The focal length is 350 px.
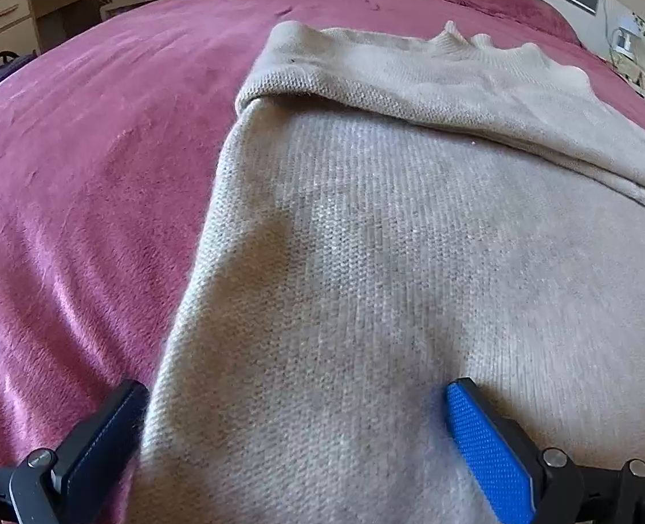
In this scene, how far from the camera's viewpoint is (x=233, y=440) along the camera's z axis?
83 millimetres

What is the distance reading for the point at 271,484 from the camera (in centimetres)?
7.7

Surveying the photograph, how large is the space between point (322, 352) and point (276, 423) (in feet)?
0.083

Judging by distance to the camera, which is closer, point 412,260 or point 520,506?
point 520,506

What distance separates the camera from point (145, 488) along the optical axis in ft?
0.235

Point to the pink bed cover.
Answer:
(31, 220)

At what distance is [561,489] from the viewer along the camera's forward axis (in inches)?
1.97

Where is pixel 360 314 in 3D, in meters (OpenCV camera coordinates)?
(0.012, 0.017, 0.112)

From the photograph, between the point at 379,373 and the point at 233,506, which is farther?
the point at 379,373

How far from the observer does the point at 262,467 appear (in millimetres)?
80

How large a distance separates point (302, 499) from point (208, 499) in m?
0.024

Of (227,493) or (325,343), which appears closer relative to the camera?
(227,493)

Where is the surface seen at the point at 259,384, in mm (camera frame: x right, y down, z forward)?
(-17, 34, 94)

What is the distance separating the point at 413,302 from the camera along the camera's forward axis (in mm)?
119

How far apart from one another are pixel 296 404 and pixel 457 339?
0.059 metres

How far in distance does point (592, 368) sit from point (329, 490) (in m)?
0.111

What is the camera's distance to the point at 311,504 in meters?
0.076

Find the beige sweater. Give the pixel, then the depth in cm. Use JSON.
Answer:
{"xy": [385, 254], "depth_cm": 13.0}

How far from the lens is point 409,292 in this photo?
12.1cm
